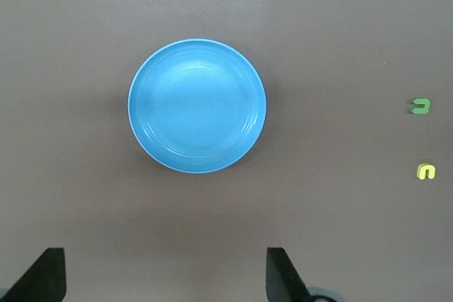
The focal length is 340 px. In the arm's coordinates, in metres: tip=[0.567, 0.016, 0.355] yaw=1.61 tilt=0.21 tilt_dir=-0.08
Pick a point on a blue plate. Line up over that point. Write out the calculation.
Blue plate: at (198, 97)
Going straight down, the gripper lands at: (186, 97)
Offset right in the image ≈ 0.017 m
Offset up in the image ≈ -0.001 m
Image right, in the arm's axes = (cos(yaw), sin(yaw)) = (cos(1.61), sin(1.61)) = (-0.039, 0.999)
Image up, in the arm's axes = (-sin(yaw), cos(yaw)) = (-0.999, -0.039)
Move = offset right × image right + offset up × image up = 0.017 × (-0.039, 0.999) + (-0.001) × (-0.999, -0.039) = (0.000, 0.017) m
Goal = tip + move = (0.567, 0.016) + (0.000, 0.017) = (0.567, 0.033) m
Length of the move = √(0.000² + 0.017²) = 0.017 m
Lined up to begin with (within 0.02 m)? 0.017 < 0.02, so yes
